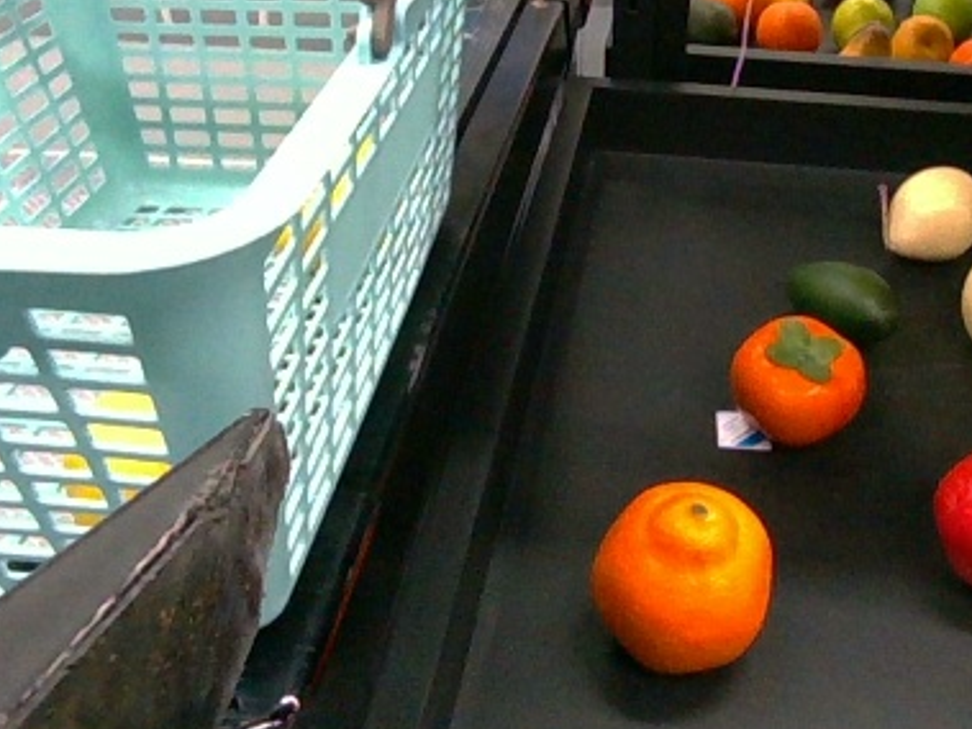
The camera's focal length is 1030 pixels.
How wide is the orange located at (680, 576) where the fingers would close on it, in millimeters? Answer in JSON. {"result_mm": 90}
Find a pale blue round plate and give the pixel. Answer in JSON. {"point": null}
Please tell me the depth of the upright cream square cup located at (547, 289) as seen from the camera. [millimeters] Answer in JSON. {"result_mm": null}
